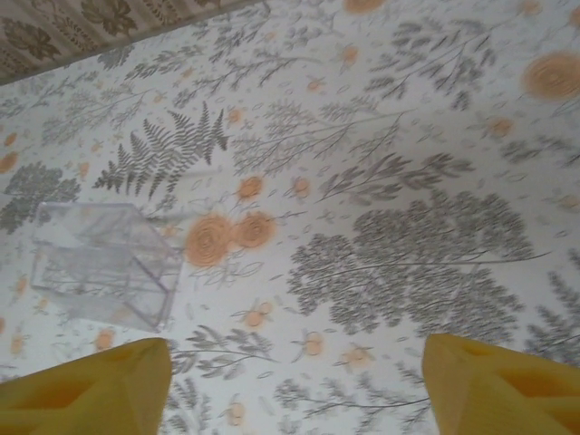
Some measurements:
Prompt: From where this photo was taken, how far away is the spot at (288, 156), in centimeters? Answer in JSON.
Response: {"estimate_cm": 29.5}

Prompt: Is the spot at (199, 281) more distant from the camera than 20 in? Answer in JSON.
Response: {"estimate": false}

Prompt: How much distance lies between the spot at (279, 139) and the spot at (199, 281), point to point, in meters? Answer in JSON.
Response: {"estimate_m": 0.136}

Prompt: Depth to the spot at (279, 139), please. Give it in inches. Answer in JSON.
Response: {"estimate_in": 12.0}

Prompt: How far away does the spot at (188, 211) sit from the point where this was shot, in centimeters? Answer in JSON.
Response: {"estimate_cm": 31.1}

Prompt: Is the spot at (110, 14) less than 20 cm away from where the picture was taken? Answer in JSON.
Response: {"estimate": false}

